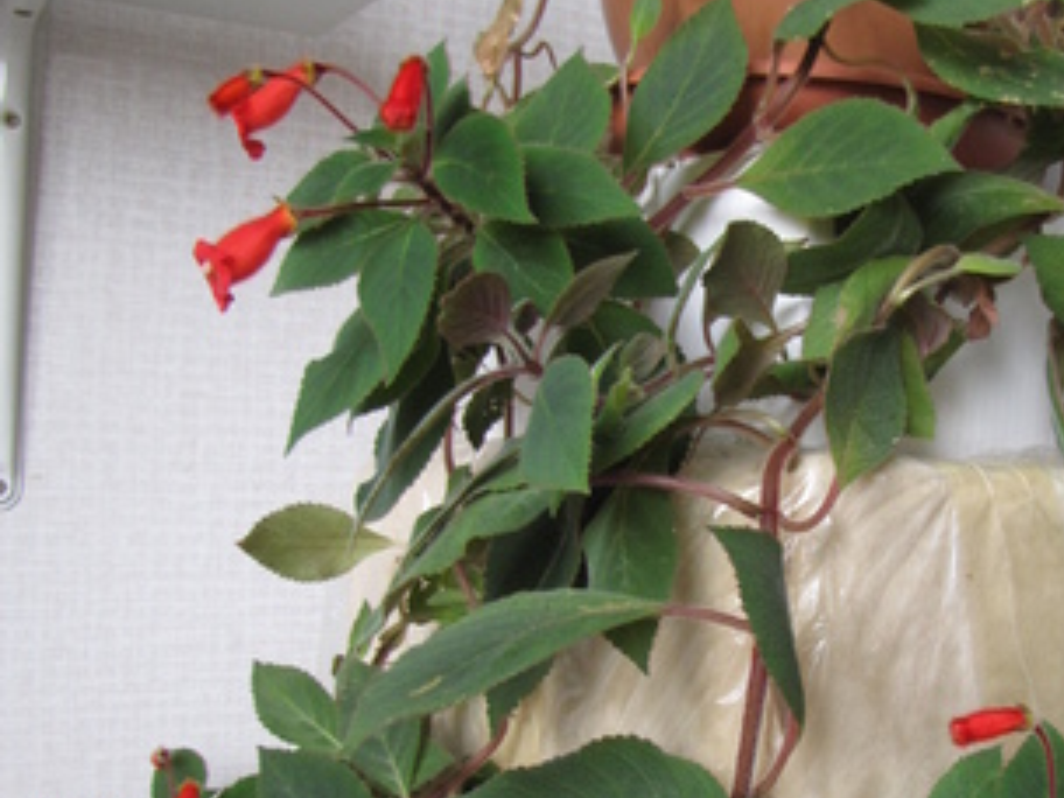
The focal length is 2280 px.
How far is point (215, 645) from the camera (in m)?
1.42
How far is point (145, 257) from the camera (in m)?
1.38
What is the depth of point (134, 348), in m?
1.38
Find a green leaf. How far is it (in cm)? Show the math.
Pixel: (488, 652)
Opposite edges: (355, 712), (645, 600)
Span in pixels = sqrt((645 - 355)^2 + (712 - 600)^2) = 311 px
True span ≈ 12.1 cm
Distance from the camera = focal length * true span / span in pixels = 2280 * 12.1 / 311 = 88.7 cm
